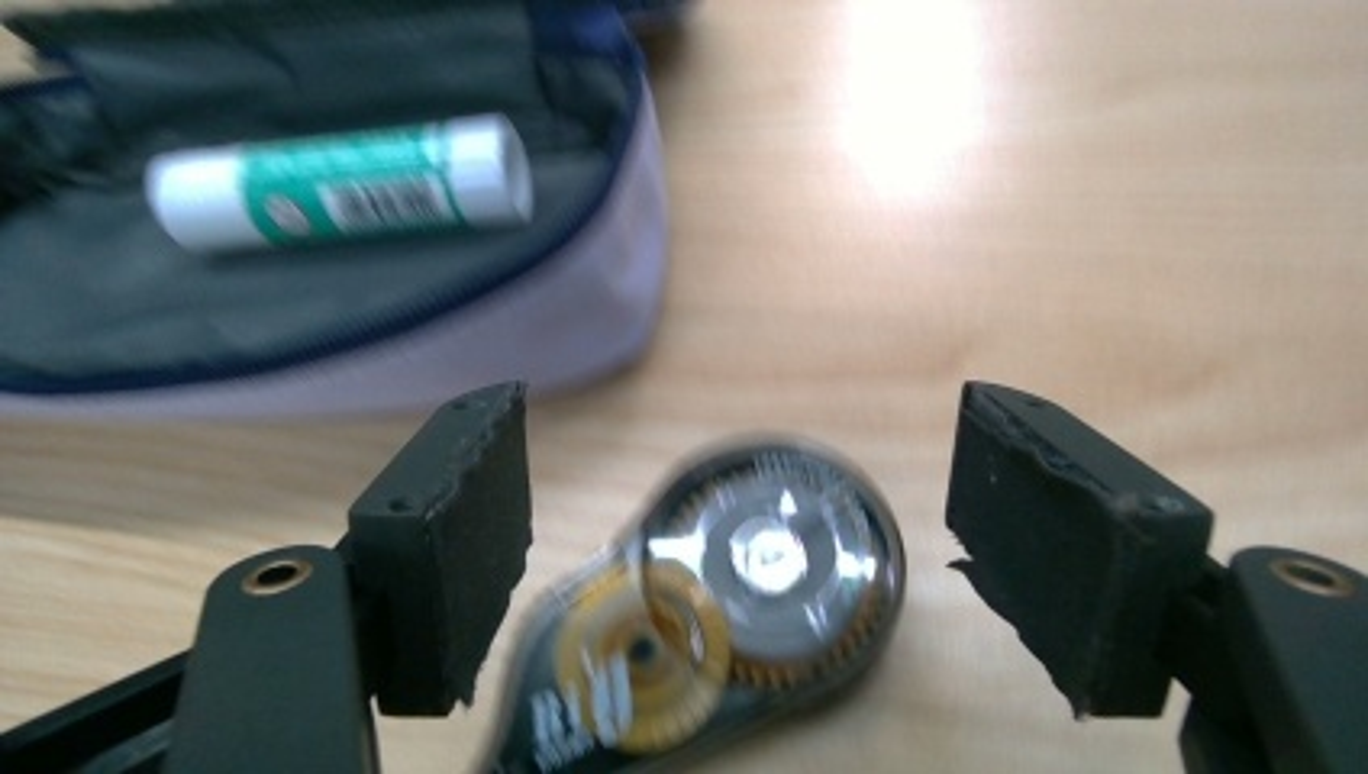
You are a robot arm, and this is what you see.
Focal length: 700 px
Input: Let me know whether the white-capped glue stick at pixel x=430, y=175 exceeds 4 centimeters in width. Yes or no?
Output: no
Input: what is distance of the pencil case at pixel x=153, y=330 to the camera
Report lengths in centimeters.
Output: 17.5 centimeters
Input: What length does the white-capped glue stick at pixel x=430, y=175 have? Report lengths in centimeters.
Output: 9.9 centimeters
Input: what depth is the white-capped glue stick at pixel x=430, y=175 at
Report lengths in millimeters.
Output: 178 millimeters
